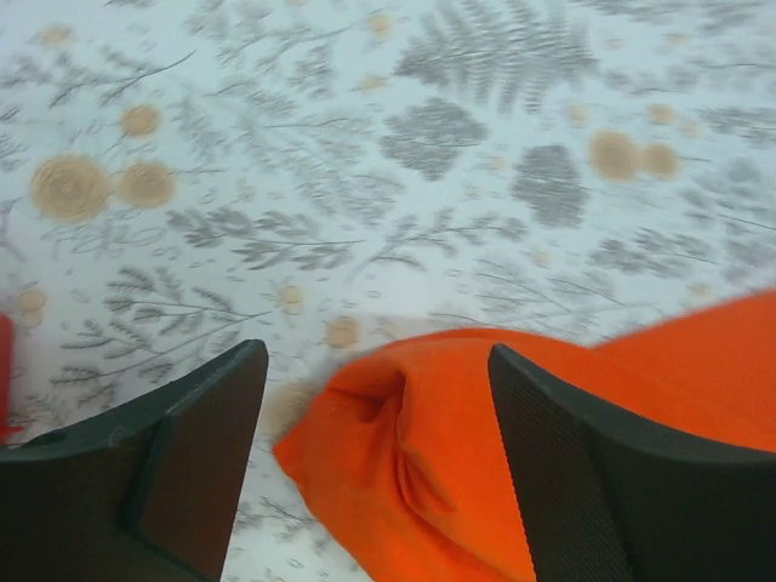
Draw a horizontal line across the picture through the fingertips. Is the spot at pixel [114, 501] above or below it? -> below
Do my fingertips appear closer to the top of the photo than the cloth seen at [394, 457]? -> yes
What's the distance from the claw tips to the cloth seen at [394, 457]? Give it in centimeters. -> 9.7
